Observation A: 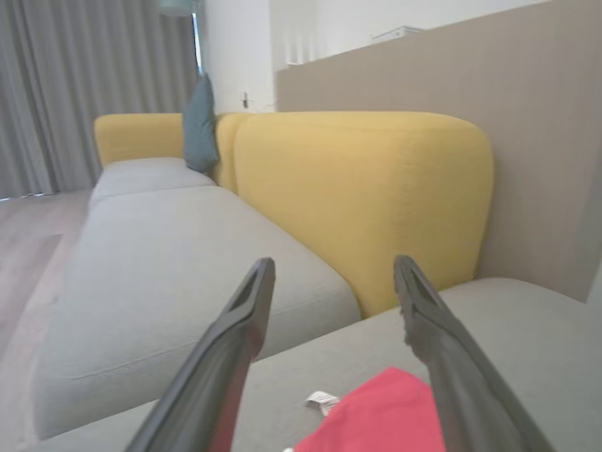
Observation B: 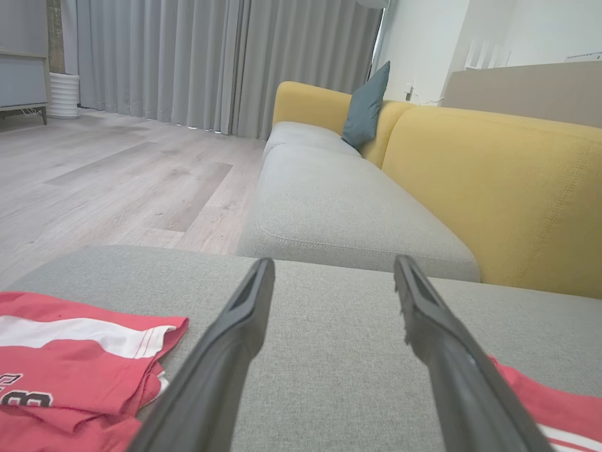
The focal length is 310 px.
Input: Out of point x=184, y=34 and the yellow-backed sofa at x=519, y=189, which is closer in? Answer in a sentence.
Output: Between point x=184, y=34 and the yellow-backed sofa at x=519, y=189, the one closer to the camera is the yellow-backed sofa at x=519, y=189.
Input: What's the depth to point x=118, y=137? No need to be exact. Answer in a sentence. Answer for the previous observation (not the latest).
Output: Judging by eye, point x=118, y=137 is 2409 millimetres from the camera.
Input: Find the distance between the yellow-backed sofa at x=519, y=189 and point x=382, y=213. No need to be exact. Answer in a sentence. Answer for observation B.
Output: Measured in 3D, the distance from the yellow-backed sofa at x=519, y=189 to point x=382, y=213 is 319 millimetres.
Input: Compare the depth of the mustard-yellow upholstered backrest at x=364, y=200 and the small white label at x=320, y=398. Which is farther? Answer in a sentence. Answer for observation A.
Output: When the mustard-yellow upholstered backrest at x=364, y=200 and the small white label at x=320, y=398 are compared by camera distance, the farther is the mustard-yellow upholstered backrest.
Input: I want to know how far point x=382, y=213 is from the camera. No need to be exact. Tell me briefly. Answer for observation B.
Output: The z-distance from the camera to point x=382, y=213 is 758 millimetres.
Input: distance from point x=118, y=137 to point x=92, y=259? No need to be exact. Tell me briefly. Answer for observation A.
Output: Going straight from point x=118, y=137 to point x=92, y=259 covers 2002 millimetres.
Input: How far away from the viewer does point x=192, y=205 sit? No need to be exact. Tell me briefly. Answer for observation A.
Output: Along the camera's viewing axis, point x=192, y=205 is 1146 millimetres out.
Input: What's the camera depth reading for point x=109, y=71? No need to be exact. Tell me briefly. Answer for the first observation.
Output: The camera depth at point x=109, y=71 is 2988 millimetres.
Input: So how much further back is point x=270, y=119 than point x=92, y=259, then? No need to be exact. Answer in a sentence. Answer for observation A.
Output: The camera's distance to point x=270, y=119 is greater than its distance to point x=92, y=259 by 416 millimetres.
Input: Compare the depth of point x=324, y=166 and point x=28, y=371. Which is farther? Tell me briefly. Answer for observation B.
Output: For point x=324, y=166 versus point x=28, y=371, the deeper object is point x=324, y=166.
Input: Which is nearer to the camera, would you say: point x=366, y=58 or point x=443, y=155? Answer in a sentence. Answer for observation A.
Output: Point x=366, y=58 and point x=443, y=155 differ in depth, and the closer of them is point x=443, y=155.
